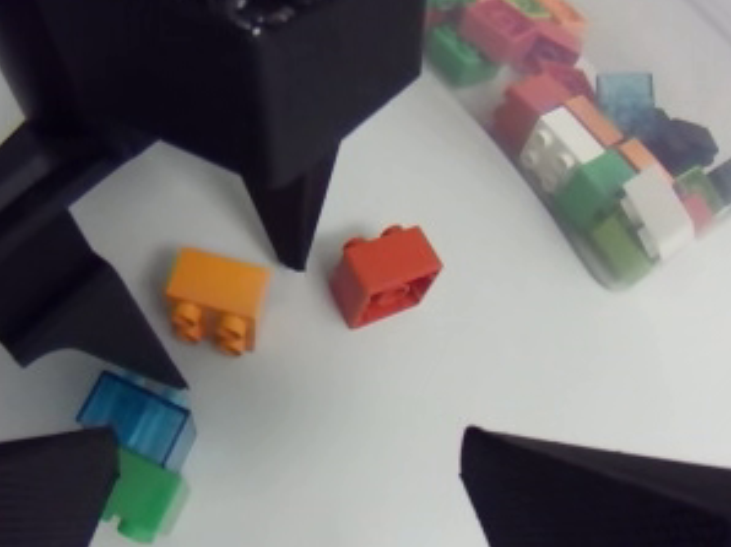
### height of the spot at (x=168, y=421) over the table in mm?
31

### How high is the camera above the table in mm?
194

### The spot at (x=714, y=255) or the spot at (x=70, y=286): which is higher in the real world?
spot at (x=70, y=286)

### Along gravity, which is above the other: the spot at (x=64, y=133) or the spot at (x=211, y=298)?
spot at (x=64, y=133)

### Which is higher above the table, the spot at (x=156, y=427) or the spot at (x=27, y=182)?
spot at (x=27, y=182)

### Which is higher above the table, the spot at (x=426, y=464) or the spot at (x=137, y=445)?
spot at (x=137, y=445)

